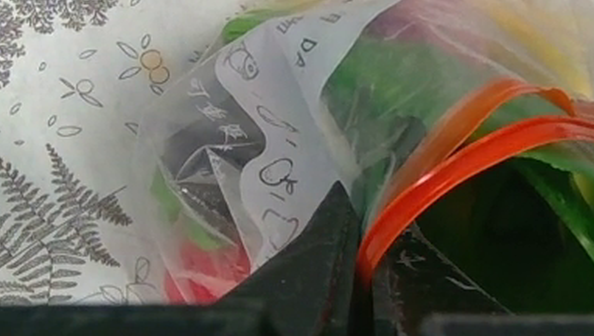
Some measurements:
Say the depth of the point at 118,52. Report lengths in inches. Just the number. 12.3
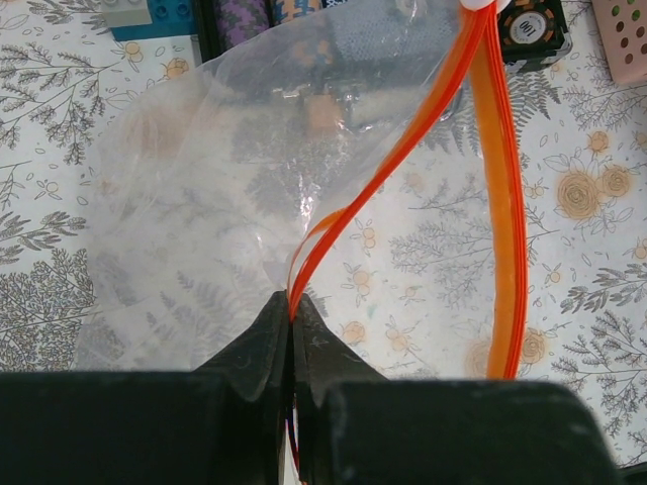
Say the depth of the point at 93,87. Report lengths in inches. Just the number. 12.8
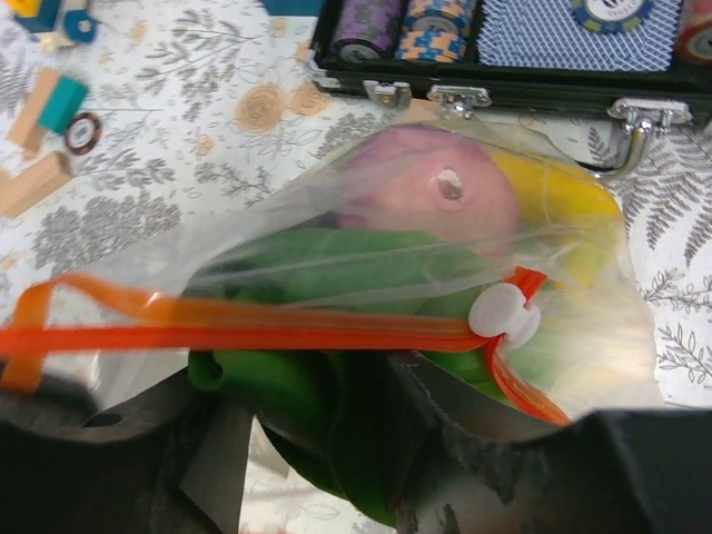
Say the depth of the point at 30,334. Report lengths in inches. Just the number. 3.1
